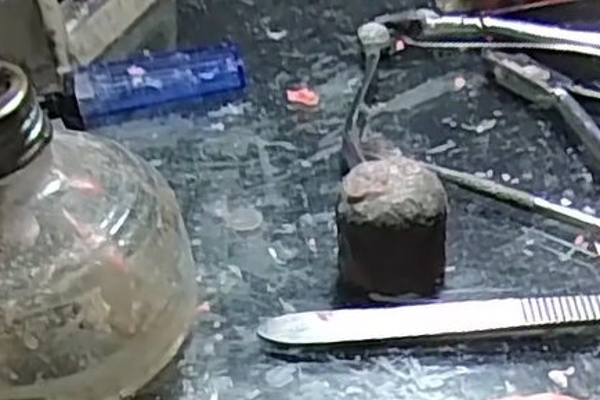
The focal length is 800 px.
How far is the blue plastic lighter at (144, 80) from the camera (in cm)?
31.1
